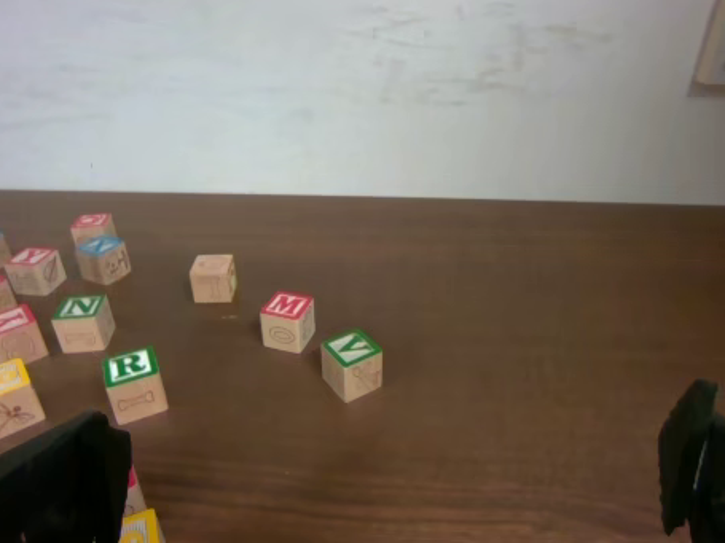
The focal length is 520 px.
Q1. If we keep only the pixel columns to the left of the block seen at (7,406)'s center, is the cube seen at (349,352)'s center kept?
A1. no

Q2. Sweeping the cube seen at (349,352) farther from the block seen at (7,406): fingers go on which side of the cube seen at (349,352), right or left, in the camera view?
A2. left

